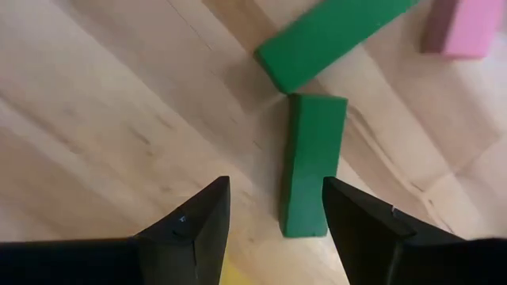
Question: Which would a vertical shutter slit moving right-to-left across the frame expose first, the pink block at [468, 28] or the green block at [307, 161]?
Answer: the pink block

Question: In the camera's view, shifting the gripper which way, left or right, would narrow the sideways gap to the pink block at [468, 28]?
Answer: right

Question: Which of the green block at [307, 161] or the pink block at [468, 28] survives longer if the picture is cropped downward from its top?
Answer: the green block

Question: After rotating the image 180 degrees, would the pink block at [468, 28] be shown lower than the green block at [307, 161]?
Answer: yes

